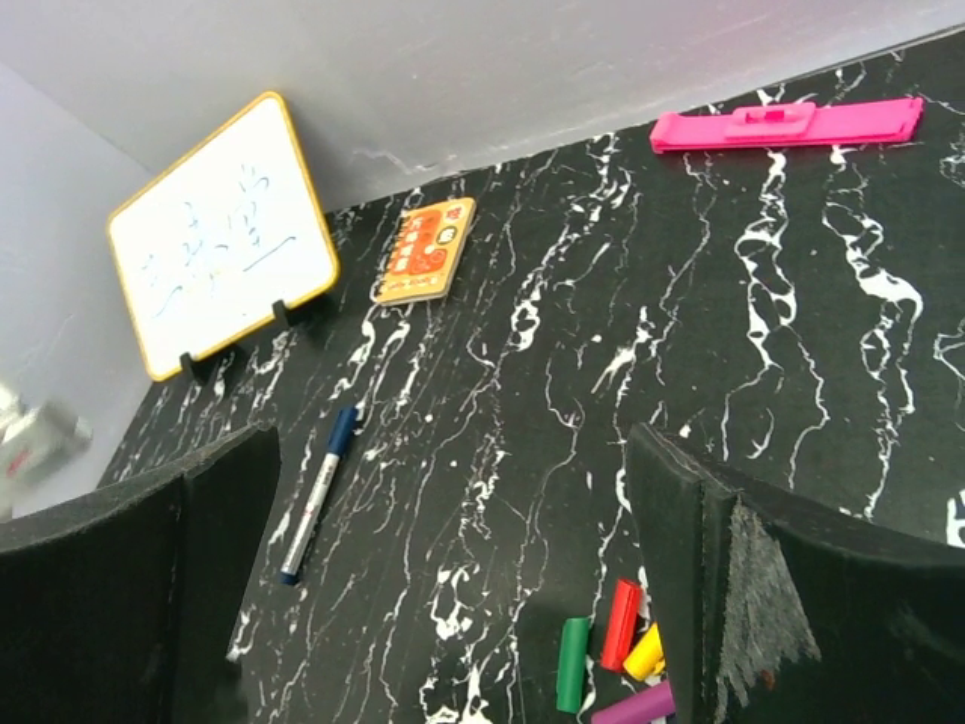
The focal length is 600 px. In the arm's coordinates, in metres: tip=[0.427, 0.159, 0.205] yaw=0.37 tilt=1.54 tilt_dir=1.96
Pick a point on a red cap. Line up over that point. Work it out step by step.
Red cap: at (628, 595)
Spot straight below the gripper: (691, 606)
Error right in the picture ~ -0.026 m
Error up in the picture ~ 0.008 m
Picture right, in the arm's axes = (cos(yaw), sin(yaw)) = (cos(0.37), sin(0.37)) = (0.932, 0.362)
Picture up, in the arm's axes = (-sin(yaw), cos(yaw)) = (-0.362, 0.932)
Move = error right * picture right + error up * picture up = -0.026 * (0.932, 0.362) + 0.008 * (-0.362, 0.932) = (-0.027, -0.002) m
Target = tip + move = (0.427, 0.159) + (-0.027, -0.002) = (0.400, 0.157) m
Distance to move = sqrt((-0.027)**2 + (-0.002)**2) = 0.027 m
Lined up before moving (within 0.02 m)? 0.027 >= 0.02, so no
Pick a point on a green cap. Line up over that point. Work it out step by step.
Green cap: at (575, 640)
Spot straight below the gripper: (691, 606)
Error right in the picture ~ -0.056 m
Error up in the picture ~ -0.008 m
Picture right, in the arm's axes = (cos(yaw), sin(yaw)) = (cos(0.37), sin(0.37)) = (0.932, 0.362)
Picture up, in the arm's axes = (-sin(yaw), cos(yaw)) = (-0.362, 0.932)
Move = error right * picture right + error up * picture up = -0.056 * (0.932, 0.362) + (-0.008) * (-0.362, 0.932) = (-0.049, -0.028) m
Target = tip + move = (0.427, 0.159) + (-0.049, -0.028) = (0.378, 0.131) m
Distance to move = sqrt((-0.049)**2 + (-0.028)**2) = 0.056 m
Lined up before moving (within 0.02 m)? 0.056 >= 0.02, so no
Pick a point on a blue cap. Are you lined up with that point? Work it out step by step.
Blue cap: at (347, 418)
Spot straight below the gripper: (691, 606)
Error right in the picture ~ -0.232 m
Error up in the picture ~ 0.182 m
Picture right, in the arm's axes = (cos(yaw), sin(yaw)) = (cos(0.37), sin(0.37)) = (0.932, 0.362)
Picture up, in the arm's axes = (-sin(yaw), cos(yaw)) = (-0.362, 0.932)
Move = error right * picture right + error up * picture up = -0.232 * (0.932, 0.362) + 0.182 * (-0.362, 0.932) = (-0.282, 0.086) m
Target = tip + move = (0.427, 0.159) + (-0.282, 0.086) = (0.145, 0.245) m
Distance to move = sqrt((-0.282)**2 + 0.086**2) = 0.295 m
Lined up (within 0.02 m)? 0.295 >= 0.02, so no
